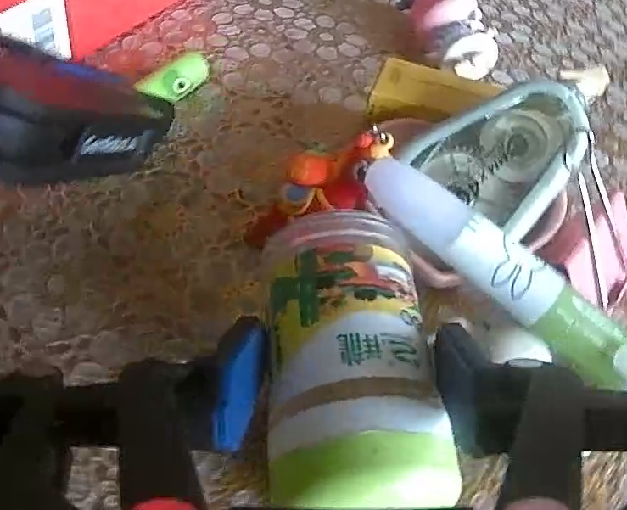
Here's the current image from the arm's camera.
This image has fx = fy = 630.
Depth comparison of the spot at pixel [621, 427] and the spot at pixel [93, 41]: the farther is the spot at pixel [93, 41].
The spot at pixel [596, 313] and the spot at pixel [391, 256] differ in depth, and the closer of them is the spot at pixel [391, 256].
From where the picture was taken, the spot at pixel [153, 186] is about 23.7 cm away.
